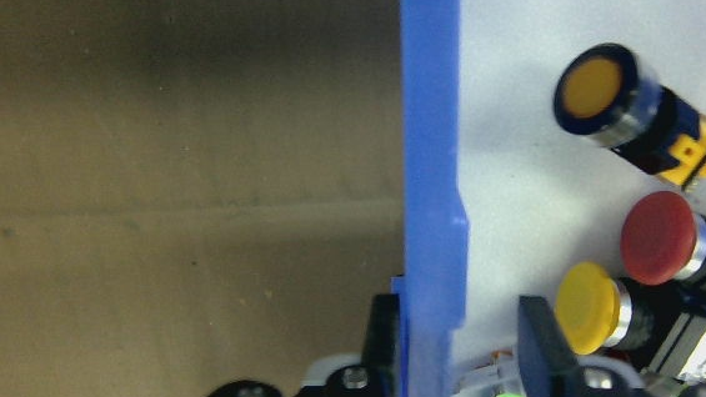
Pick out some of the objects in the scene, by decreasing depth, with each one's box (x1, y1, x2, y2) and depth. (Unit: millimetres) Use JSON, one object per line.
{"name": "yellow push button", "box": [555, 262, 620, 355], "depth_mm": 261}
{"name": "red push button", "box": [621, 191, 697, 286], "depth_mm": 251}
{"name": "yellow push button", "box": [561, 57, 622, 119], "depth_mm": 211}

